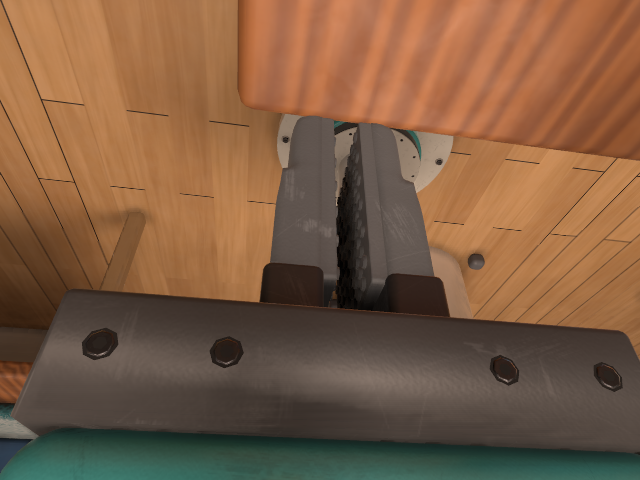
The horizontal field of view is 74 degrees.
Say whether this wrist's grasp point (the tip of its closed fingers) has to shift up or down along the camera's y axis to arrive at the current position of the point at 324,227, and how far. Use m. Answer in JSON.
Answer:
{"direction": "down", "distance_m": 0.018}

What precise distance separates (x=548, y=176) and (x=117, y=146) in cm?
144.3

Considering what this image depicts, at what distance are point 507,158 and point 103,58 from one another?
1244mm

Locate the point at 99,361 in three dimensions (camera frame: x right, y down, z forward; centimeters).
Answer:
(-3.1, 1.7, 5.9)

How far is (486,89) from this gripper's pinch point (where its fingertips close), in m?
0.27

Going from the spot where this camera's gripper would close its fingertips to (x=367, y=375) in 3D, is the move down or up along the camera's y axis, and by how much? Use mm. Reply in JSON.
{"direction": "down", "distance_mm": 41}

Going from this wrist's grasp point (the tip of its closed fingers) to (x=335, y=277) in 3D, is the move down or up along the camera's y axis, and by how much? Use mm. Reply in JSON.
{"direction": "down", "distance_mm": 28}

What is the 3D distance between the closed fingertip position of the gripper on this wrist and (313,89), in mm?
233

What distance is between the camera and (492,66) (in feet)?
1.06

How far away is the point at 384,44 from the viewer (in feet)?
1.02

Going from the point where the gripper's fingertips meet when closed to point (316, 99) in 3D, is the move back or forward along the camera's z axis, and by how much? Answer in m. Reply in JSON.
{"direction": "forward", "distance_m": 0.218}

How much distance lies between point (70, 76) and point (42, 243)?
34.66 inches

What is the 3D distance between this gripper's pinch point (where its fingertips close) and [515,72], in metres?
0.27

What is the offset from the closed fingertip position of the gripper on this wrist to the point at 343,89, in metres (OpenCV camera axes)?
(0.014, -0.100, 0.211)

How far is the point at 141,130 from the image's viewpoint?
131.7 centimetres

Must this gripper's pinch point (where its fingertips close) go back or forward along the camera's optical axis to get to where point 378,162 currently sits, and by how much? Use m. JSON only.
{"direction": "back", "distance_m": 0.025}

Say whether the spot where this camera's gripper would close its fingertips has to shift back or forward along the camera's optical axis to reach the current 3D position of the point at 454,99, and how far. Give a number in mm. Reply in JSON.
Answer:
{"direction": "forward", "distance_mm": 217}

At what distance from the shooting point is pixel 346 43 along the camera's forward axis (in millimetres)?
311

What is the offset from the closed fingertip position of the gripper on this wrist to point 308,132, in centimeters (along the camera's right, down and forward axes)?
(-0.7, -0.6, -2.2)

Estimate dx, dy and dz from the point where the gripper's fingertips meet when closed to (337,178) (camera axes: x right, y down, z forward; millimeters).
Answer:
(48, -165, 1151)
